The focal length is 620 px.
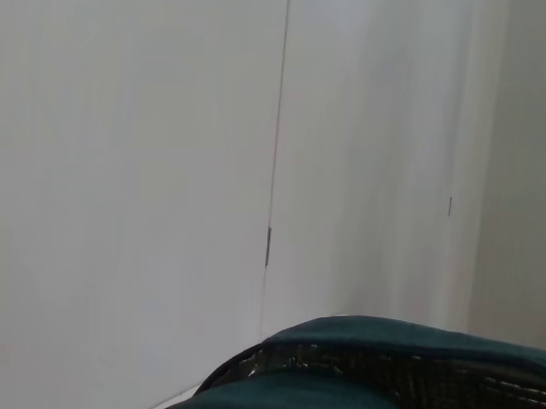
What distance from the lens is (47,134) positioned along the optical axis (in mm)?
398

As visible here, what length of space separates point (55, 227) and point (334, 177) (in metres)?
0.43

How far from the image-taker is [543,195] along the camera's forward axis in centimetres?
147.0

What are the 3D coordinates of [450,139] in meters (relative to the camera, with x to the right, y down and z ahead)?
(0.339, -0.125, 1.198)

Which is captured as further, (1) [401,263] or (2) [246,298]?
(1) [401,263]

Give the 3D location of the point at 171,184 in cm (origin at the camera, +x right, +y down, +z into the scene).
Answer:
(-8.3, -1.7, 50.9)

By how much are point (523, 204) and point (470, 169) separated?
21.6 cm

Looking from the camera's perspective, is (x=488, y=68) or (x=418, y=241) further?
(x=488, y=68)

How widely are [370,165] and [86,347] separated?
52.6 cm

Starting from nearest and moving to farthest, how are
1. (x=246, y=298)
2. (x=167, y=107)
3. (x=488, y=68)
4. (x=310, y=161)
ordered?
(x=167, y=107) < (x=246, y=298) < (x=310, y=161) < (x=488, y=68)

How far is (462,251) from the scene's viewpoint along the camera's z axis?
1.40 m

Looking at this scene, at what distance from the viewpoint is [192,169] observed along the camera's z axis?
20.88 inches

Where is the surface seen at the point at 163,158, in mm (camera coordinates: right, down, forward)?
(-88, -37, 497)

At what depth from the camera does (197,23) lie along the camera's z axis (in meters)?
0.51

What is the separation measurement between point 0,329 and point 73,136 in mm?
132

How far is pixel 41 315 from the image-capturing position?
1.357ft

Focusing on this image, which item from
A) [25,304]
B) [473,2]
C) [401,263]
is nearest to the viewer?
[25,304]

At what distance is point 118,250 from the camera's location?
46.7cm

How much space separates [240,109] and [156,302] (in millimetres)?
194

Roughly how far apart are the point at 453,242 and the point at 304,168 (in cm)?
71.4

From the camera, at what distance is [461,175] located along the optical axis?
4.274ft

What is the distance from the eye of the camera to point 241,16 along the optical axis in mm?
562

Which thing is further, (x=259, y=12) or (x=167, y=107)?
(x=259, y=12)
